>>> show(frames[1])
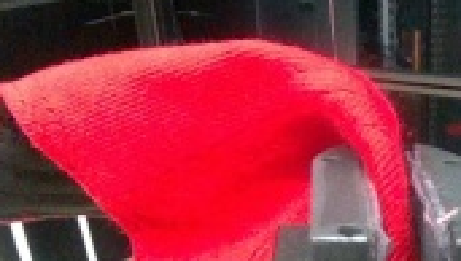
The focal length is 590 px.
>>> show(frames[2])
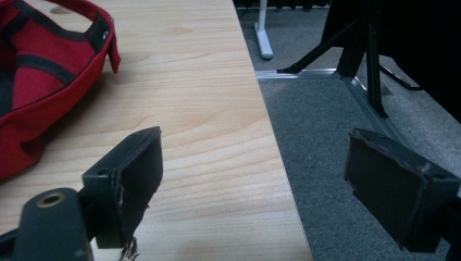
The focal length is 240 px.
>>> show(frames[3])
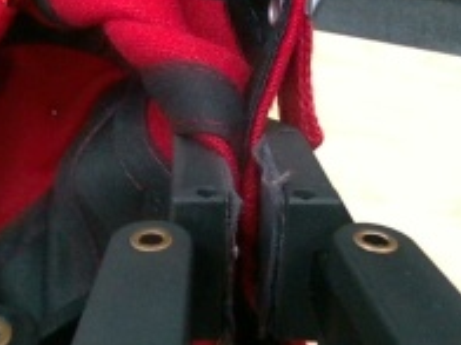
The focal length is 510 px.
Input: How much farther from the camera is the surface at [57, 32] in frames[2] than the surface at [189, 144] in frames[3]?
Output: 11cm
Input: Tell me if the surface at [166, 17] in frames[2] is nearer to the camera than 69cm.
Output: yep
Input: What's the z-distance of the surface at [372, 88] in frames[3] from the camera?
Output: 43cm
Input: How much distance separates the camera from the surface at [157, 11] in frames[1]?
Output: 159cm
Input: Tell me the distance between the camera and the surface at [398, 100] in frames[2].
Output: 116cm
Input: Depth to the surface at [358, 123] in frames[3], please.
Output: 40cm
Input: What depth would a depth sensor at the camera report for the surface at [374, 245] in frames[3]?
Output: 7cm
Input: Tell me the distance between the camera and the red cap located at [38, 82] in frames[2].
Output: 17cm
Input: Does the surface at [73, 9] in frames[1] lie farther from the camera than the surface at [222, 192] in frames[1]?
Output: yep
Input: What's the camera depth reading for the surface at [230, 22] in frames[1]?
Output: 166cm
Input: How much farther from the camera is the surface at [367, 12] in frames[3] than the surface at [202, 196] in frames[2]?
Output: 154cm
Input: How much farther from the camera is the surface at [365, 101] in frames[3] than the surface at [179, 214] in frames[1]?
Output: 25cm
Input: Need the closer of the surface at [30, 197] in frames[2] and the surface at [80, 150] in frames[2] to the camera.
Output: the surface at [30, 197] in frames[2]
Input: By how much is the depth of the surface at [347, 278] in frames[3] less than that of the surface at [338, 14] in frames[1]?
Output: 153cm
